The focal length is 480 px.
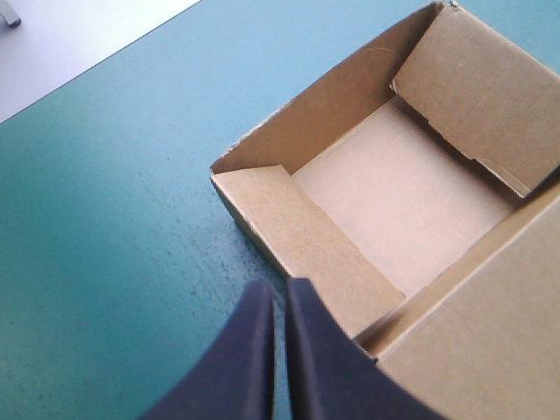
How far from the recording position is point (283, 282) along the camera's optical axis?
474mm

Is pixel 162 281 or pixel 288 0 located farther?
pixel 288 0

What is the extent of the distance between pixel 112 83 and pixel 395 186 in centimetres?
36.8

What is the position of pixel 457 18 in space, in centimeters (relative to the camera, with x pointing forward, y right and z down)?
(41.7, 15.4, -16.6)

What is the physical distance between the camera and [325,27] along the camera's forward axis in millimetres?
594

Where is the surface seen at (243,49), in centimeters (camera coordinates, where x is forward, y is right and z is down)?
(59.4, -4.6, -20.2)

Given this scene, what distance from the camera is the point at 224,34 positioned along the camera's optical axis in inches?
23.91

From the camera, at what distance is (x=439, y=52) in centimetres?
44.2

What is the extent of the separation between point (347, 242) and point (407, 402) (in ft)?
1.33

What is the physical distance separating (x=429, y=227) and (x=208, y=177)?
238mm

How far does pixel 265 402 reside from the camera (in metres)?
0.08

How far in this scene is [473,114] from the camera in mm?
445

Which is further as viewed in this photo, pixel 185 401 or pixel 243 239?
pixel 243 239

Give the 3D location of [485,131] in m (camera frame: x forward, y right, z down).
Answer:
(0.444, 0.189, -0.072)

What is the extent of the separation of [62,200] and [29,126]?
0.391ft

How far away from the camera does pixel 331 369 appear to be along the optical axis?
0.256ft

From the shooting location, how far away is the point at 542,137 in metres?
0.41

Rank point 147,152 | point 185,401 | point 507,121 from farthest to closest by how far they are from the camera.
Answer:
1. point 147,152
2. point 507,121
3. point 185,401

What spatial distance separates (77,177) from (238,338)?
51.4 centimetres

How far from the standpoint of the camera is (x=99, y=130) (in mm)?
569

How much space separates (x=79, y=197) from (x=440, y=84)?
15.73 inches

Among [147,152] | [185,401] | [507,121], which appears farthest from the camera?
[147,152]

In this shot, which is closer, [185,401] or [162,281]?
[185,401]
